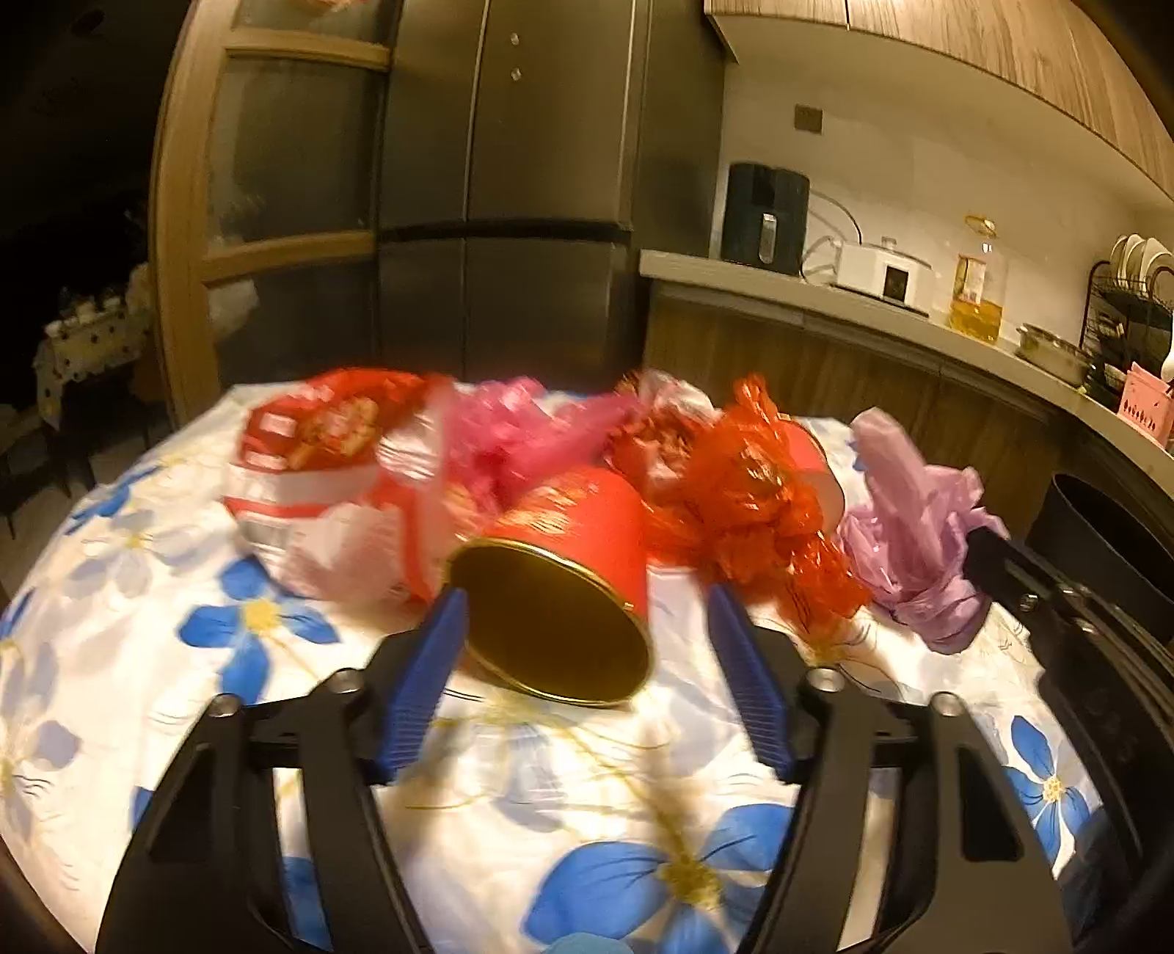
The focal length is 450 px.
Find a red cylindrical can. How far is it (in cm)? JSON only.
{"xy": [593, 641], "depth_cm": 14.9}
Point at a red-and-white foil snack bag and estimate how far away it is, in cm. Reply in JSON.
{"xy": [336, 475], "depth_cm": 18.3}
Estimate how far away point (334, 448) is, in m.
0.19
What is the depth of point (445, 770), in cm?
12.2
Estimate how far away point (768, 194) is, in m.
0.90
